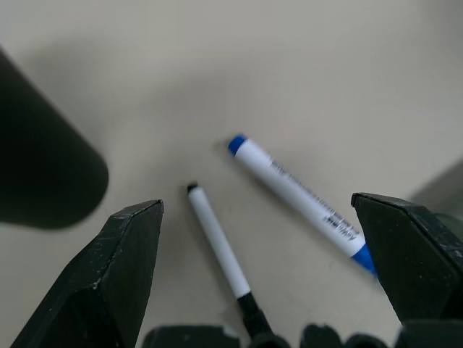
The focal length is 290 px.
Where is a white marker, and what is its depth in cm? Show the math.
Position in the image: (247, 151)
Opposite edges: (300, 212), (315, 195)
Span in the image = √((315 − 300)² + (212 − 195)²) = 23 px
Physical span ≈ 1.3 cm
Distance = focal length × physical span / span in the image = 290 × 1.3 / 23 = 16.4 cm
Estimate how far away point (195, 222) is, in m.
0.173
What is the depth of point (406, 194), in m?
0.171
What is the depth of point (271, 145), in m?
0.190
